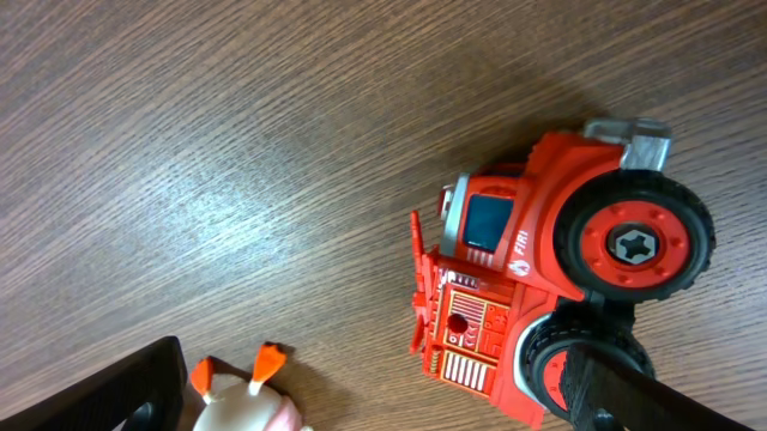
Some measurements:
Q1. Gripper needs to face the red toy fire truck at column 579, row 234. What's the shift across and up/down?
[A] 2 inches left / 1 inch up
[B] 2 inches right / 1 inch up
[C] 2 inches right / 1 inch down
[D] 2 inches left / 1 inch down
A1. [B]

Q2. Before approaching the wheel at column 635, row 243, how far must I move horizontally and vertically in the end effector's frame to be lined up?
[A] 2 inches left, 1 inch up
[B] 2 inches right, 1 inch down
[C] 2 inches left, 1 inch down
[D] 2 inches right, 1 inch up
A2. [D]

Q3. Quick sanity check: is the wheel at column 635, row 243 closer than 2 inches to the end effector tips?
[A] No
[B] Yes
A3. [A]

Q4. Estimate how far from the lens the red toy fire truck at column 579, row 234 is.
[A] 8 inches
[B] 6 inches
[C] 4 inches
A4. [C]

